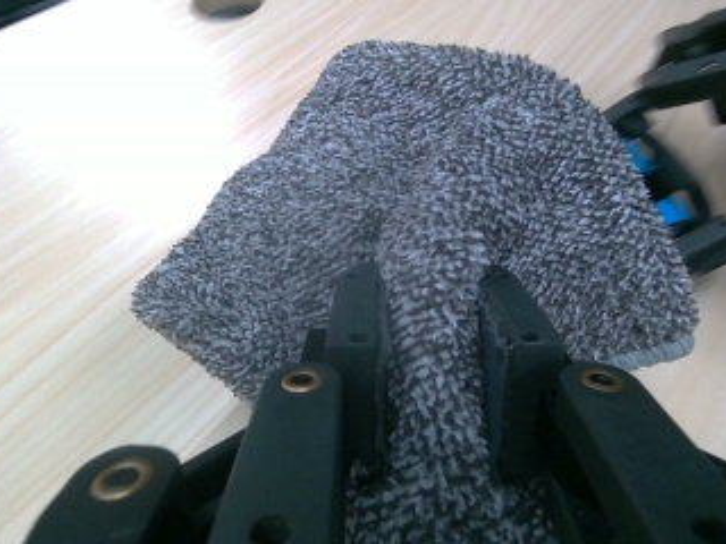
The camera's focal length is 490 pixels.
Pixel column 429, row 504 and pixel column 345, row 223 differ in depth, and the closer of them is pixel column 429, row 504.
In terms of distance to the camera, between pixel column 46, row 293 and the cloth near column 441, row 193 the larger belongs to pixel column 46, row 293.
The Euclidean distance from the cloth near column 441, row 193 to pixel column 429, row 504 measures 2.0 inches.
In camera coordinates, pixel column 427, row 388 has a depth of 3.0 inches.
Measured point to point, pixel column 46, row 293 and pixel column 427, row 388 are 8.2 inches apart.
